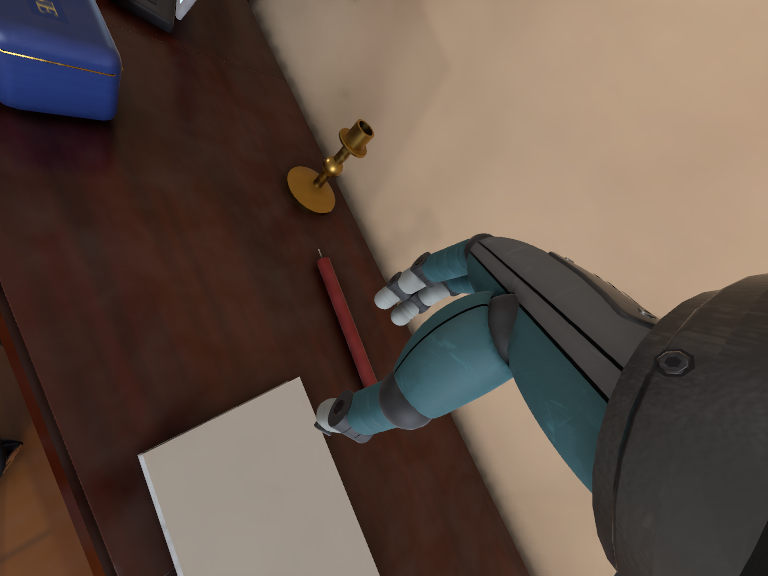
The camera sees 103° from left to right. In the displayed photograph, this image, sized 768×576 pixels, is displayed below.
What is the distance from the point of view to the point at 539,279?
0.074m

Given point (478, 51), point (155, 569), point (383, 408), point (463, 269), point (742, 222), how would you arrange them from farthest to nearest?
point (478, 51) > point (742, 222) > point (155, 569) > point (463, 269) > point (383, 408)

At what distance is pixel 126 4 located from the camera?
40.4 centimetres

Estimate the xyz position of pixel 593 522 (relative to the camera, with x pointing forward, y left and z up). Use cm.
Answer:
(44.7, -30.8, -34.5)

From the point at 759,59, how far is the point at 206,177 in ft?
1.882

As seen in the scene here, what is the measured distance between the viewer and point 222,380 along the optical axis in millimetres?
321

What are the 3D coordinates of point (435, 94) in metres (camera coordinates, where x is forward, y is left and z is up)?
(0.435, -0.074, 0.277)

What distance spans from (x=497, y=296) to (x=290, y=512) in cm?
32.0

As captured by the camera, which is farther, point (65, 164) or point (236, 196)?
point (236, 196)

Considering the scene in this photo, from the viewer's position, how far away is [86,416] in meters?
0.246

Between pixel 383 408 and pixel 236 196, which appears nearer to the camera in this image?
pixel 383 408

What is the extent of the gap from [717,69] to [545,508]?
0.594 metres

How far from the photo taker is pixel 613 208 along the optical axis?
345 mm

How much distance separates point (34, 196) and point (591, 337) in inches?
16.84

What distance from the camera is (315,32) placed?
536 millimetres

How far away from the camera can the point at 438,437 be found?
1.642 ft

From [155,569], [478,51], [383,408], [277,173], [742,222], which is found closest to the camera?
[383,408]

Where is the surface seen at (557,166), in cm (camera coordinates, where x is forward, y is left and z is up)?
(36.8, -21.0, 14.7)

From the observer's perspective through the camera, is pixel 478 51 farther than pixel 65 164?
Yes

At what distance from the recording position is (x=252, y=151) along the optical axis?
1.527 ft

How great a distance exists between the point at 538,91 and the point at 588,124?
71 millimetres

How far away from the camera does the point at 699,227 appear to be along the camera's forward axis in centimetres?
30.8

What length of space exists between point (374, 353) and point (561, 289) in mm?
424
